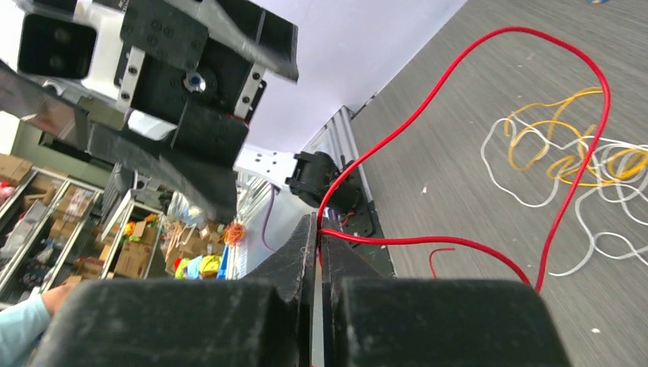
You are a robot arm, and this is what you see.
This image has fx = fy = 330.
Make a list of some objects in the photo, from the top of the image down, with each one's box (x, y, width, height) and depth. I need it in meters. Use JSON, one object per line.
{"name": "white cable", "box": [481, 115, 167, 162], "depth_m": 0.318}
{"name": "cardboard box", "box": [0, 154, 33, 33], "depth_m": 3.381}
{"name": "cardboard box", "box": [28, 173, 34, 20], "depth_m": 3.525}
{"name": "cardboard box", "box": [52, 187, 41, 36], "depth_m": 3.585}
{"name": "cardboard box", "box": [23, 194, 22, 16], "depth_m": 3.397}
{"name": "cardboard box", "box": [48, 219, 29, 20], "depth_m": 3.456}
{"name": "cardboard box", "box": [131, 221, 26, 24], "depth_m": 3.889}
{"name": "cardboard box", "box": [114, 241, 38, 38], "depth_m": 3.678}
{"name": "cardboard box", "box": [79, 258, 25, 22], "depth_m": 3.414}

